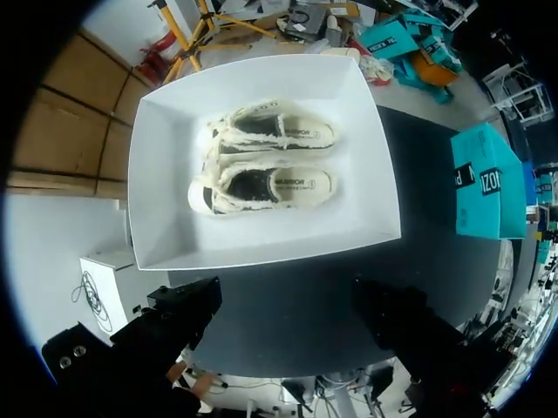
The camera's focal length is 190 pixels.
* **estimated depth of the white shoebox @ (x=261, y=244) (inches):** 13
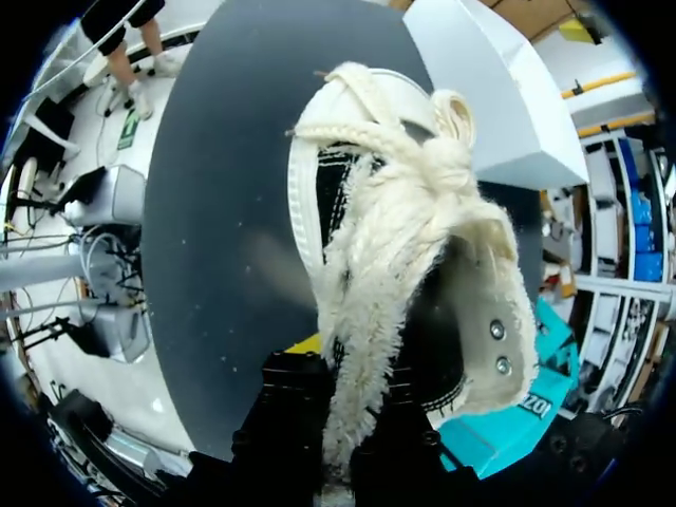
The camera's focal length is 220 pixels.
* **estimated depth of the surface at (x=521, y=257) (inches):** 12
